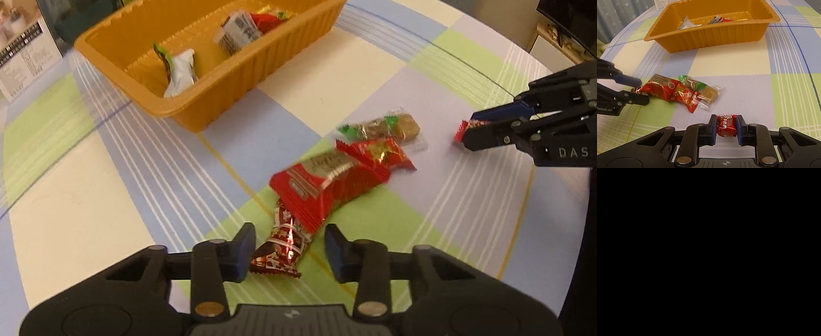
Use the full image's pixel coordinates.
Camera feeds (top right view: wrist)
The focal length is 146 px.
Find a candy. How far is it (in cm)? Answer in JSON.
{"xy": [726, 125], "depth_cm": 12.5}
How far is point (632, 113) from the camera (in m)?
0.21
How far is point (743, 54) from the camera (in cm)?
27.4
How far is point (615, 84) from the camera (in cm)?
26.7
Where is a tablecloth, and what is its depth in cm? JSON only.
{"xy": [794, 85], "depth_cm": 21.2}
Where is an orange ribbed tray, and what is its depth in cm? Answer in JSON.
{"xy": [707, 37], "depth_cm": 27.6}
